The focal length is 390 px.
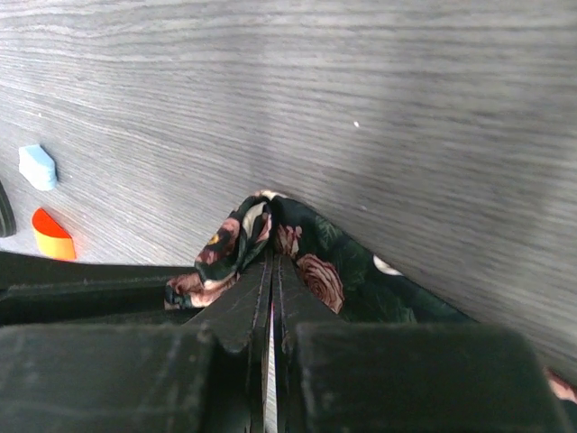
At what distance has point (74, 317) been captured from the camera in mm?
107

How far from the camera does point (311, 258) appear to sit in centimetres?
13.7

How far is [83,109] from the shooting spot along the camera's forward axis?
0.710ft

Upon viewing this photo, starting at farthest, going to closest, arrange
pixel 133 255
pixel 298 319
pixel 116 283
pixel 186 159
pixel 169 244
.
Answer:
pixel 133 255 > pixel 169 244 > pixel 186 159 > pixel 116 283 > pixel 298 319

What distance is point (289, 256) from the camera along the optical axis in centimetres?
14.0

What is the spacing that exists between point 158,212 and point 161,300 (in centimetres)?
9.8

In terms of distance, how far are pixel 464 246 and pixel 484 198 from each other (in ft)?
0.050

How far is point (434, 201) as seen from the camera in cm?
10.8

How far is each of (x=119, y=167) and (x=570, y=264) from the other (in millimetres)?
205

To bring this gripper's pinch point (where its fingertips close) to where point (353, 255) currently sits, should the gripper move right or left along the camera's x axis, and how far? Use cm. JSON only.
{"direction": "right", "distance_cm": 2.8}

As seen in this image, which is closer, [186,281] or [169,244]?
[186,281]

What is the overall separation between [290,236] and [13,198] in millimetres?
366

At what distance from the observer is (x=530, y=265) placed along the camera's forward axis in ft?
0.321

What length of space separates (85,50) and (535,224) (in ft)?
0.680

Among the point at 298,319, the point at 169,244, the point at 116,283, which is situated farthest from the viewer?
the point at 169,244

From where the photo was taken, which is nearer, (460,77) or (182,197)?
(460,77)

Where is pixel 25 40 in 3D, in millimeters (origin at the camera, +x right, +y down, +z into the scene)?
(-160, -107, 231)

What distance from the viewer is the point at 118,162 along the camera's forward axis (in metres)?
0.213

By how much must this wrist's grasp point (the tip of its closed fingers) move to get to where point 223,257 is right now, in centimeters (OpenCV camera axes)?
(-1.4, -0.4, -2.6)

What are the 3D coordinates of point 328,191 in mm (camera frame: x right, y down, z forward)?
(13, -8, 129)

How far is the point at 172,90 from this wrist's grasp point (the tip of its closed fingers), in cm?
8.2

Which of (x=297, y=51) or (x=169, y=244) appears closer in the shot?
(x=297, y=51)

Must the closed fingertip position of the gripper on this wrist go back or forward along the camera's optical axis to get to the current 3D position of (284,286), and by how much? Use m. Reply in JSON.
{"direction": "back", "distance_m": 0.043}

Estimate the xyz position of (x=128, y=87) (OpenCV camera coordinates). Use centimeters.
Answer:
(-7.5, -6.0, 18.0)

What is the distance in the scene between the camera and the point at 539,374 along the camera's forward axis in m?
0.033

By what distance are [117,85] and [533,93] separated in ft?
0.565

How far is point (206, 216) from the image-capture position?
0.178 meters
